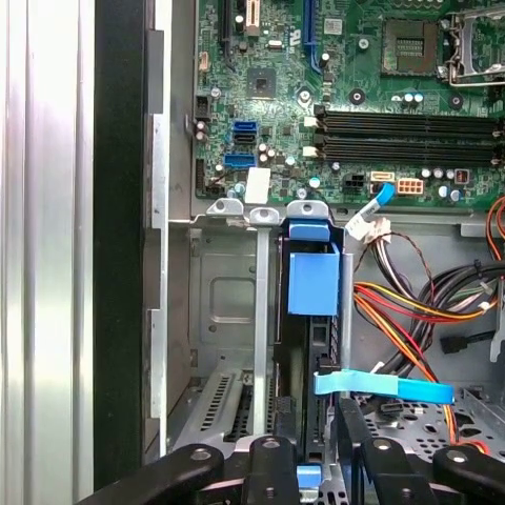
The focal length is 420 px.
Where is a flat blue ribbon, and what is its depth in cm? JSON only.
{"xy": [385, 386], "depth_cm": 17.2}
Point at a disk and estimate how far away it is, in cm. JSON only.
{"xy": [311, 282], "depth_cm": 17.8}
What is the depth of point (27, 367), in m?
0.339
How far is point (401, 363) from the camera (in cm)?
26.9
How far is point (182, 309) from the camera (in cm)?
30.8
